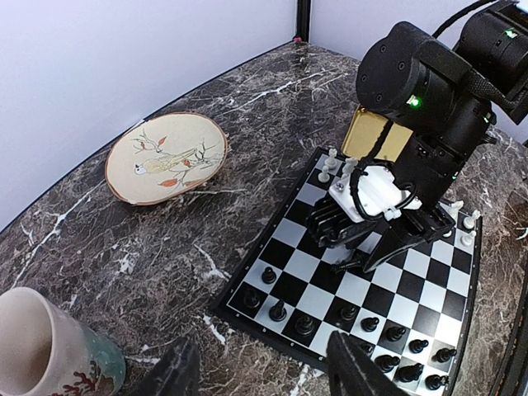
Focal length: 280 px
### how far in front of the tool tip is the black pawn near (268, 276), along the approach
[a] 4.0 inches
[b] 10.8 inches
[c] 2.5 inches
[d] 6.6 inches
d

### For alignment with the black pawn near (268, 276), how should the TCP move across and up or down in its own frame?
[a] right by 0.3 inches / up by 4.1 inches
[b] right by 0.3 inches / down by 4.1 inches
b

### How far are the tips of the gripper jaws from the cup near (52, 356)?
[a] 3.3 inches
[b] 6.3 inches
b

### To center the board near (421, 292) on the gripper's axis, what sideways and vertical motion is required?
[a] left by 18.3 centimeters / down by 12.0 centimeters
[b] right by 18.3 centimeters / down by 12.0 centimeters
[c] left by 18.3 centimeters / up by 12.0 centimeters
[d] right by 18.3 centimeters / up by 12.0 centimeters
b

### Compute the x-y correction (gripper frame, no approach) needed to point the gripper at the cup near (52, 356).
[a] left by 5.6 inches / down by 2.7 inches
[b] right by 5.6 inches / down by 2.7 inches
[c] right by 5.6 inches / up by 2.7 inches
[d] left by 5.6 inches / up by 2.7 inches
a

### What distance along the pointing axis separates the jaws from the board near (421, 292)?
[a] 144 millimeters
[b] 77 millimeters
a

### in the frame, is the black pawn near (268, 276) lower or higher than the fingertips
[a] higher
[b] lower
a

